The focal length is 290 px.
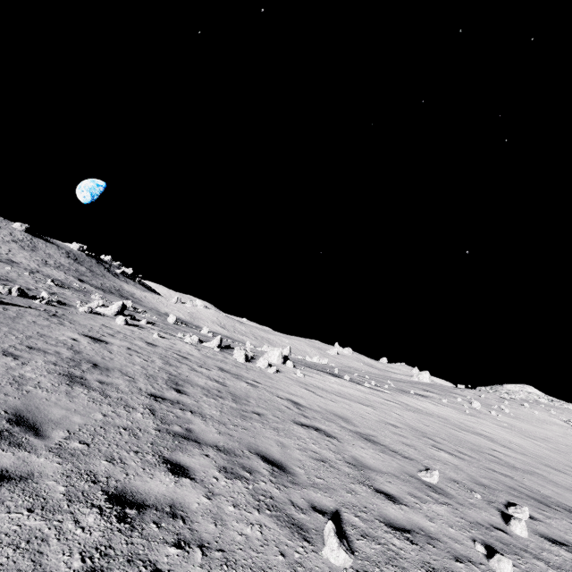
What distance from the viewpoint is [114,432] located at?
16.1 ft

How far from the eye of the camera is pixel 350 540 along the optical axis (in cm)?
396

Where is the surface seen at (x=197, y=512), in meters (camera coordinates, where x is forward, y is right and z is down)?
(3.58, -1.11, 2.84)

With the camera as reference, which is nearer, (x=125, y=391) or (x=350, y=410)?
(x=125, y=391)

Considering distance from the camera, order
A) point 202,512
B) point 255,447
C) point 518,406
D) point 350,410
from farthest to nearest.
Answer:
point 518,406, point 350,410, point 255,447, point 202,512

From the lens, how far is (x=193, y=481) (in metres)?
4.20

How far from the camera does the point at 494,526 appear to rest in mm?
5723

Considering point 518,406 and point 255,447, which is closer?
point 255,447

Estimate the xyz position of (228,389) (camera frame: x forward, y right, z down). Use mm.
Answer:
(10117, -2039, 3652)

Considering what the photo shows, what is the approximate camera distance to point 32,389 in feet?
18.2

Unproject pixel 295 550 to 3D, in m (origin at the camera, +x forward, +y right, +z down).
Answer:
(3.44, 0.11, 3.19)

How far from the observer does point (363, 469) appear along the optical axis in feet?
21.6

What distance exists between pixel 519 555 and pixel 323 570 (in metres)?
4.19

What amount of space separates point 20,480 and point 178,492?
1768mm

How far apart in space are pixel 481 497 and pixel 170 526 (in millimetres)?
7713

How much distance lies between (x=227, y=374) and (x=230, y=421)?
5.40m

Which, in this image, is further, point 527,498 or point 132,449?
point 527,498

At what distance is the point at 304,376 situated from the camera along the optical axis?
17.8m

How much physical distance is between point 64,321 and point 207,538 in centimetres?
1447

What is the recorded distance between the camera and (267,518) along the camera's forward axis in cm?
388

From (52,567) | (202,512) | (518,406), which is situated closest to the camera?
(52,567)

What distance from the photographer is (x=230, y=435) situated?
6250 millimetres

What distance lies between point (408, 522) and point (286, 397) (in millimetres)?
6848
